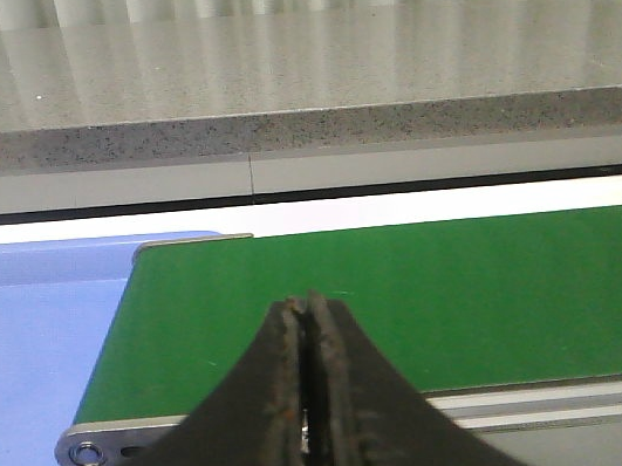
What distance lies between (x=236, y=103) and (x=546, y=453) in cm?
40.7

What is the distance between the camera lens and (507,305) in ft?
1.000

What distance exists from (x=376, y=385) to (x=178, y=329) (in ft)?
0.796

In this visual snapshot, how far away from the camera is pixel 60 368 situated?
37.8 cm

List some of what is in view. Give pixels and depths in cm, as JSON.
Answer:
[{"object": "light blue tray", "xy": [11, 338], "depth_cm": 40.7}]

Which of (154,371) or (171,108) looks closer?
(154,371)

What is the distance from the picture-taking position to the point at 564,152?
1.907 feet

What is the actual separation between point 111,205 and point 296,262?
30.0cm

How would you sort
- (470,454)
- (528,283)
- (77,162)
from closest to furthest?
1. (470,454)
2. (528,283)
3. (77,162)

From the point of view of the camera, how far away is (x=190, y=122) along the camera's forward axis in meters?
0.529

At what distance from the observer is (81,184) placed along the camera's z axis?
22.16 inches

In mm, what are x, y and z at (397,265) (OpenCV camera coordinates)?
(52, 19, 344)

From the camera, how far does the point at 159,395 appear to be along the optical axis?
10.46 inches

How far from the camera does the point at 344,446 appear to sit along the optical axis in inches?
2.73

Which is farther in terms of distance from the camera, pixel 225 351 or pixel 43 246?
pixel 43 246

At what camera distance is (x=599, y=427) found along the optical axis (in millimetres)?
284

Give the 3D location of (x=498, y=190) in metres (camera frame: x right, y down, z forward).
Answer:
(0.183, -0.042, 0.563)

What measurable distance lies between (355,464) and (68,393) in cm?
33.8
